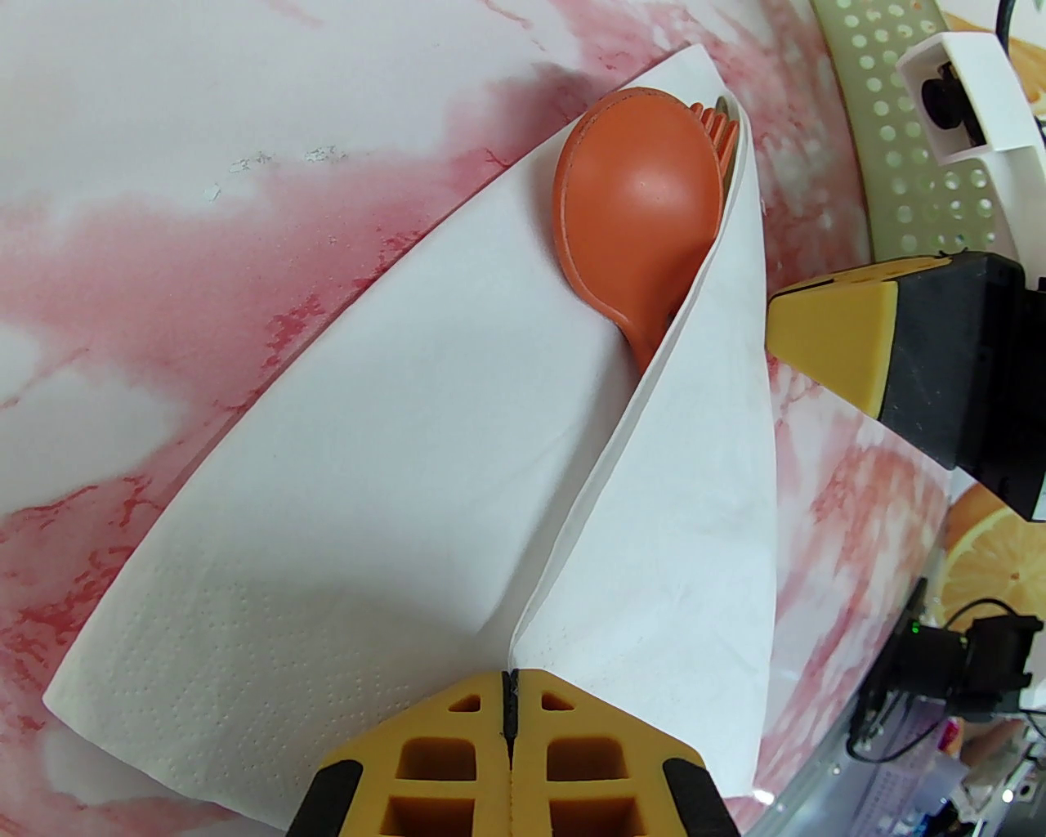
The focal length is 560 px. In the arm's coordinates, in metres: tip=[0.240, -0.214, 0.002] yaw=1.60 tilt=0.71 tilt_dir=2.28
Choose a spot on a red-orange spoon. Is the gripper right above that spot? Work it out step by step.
Red-orange spoon: pixel (637, 190)
Spot straight below the gripper: (478, 674)
Offset right in the picture ≈ 0.025 m
Offset up in the picture ≈ 0.087 m
Picture right, in the arm's axes = (cos(yaw), sin(yaw)) = (cos(1.60), sin(1.60)) = (-0.029, 1.000)
Picture up, in the arm's axes = (-sin(yaw), cos(yaw)) = (-1.000, -0.029)
Move = offset right * picture right + offset up * picture up = 0.025 * (-0.029, 1.000) + 0.087 * (-1.000, -0.029) = (-0.088, 0.022) m
New position = tip + move = (0.240, -0.214) + (-0.088, 0.022) = (0.152, -0.192) m
Length of the move = sqrt((-0.088)^2 + 0.022^2) = 0.091 m
Lined up (within 0.02 m)? 0.091 >= 0.02, so no
